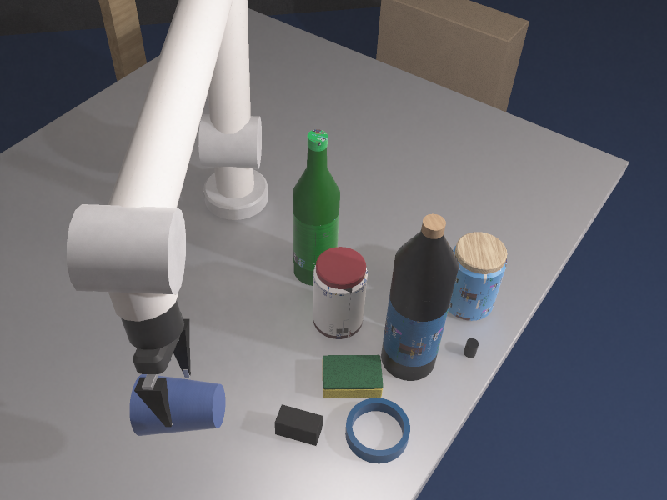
Operator: From where this photo was taken, how far away is the box at (298, 425) (centimetres)?
Robot: 101.9 cm
Operator: distance camera the cup at (183, 406)
Give it in centimetres.
Robot: 86.7 cm
Operator: Estimate how far from the lens the bottle at (418, 302) is. Give it in centimetres.
Robot: 97.3 cm
Operator: Estimate how far from the lens the cap at (471, 347) is. Give it in centimetres.
Robot: 113.1 cm
Operator: How far away does the spot at pixel (317, 322) sit from the point where this was shot (centimetres)?
Robot: 115.7 cm
Operator: Which is further off, the spot at pixel (303, 371) or the spot at pixel (659, 132)?
Robot: The spot at pixel (659, 132)
Operator: How far is the spot at pixel (333, 249) from where the picture was taken (centimetres)?
Robot: 110.8 cm
